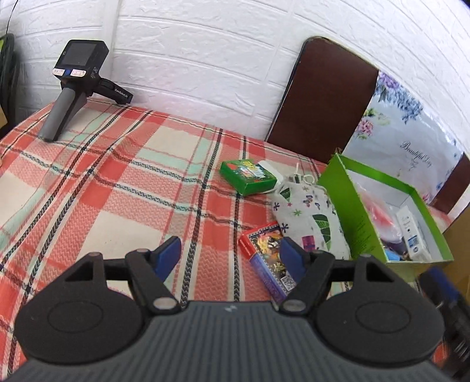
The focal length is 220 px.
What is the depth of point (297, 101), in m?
0.386
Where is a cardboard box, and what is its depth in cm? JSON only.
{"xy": [343, 171], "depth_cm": 30.0}
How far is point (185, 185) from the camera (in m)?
0.278
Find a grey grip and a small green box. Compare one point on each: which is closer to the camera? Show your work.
Grey grip: pixel (66, 106), depth ≈ 26.1 cm
Small green box: pixel (248, 178), depth ≈ 28.9 cm
Compare the depths: 26.1 < 28.9
Closer: grey grip
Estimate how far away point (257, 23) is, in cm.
30.6
